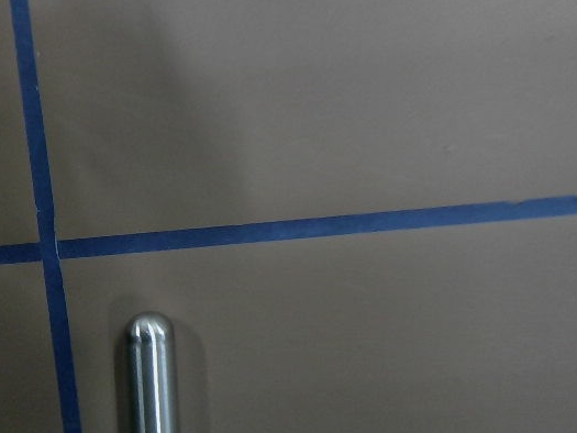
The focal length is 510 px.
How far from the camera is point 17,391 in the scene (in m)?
0.272

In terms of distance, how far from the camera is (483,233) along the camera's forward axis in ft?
0.820

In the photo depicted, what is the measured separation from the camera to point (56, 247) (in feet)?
0.866

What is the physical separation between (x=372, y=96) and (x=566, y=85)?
0.092m

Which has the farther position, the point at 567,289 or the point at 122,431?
the point at 122,431

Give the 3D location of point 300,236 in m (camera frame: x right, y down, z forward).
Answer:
(0.006, 0.010, 0.256)

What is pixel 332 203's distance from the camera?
253mm

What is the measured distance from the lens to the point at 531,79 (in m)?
0.242

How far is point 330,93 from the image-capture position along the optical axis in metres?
0.249

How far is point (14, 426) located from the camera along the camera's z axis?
0.274m

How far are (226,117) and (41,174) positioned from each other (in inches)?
3.93

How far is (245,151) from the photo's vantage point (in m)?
0.254

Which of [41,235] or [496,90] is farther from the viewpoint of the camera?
[41,235]

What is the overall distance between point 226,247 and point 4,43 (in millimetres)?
153

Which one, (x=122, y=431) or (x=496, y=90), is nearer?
(x=496, y=90)

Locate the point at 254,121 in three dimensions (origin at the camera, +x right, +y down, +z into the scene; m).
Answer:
(-0.017, -0.047, 0.252)

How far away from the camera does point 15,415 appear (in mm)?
273

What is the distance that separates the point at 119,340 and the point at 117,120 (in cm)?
11.3

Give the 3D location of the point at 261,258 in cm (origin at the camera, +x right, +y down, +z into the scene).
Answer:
(-1.4, 2.1, 25.8)

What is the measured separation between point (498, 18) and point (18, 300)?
27.9 cm

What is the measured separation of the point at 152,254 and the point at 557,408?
0.711 feet
